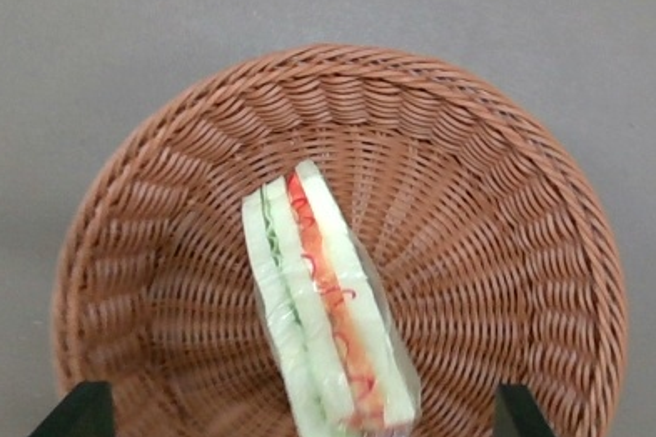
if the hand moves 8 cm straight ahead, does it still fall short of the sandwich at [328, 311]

yes

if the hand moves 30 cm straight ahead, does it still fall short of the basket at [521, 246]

no

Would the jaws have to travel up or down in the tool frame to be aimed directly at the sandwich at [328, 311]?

down

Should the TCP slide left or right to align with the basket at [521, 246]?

right

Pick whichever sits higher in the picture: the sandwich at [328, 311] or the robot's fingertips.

the sandwich at [328, 311]

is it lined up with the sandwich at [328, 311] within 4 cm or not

yes

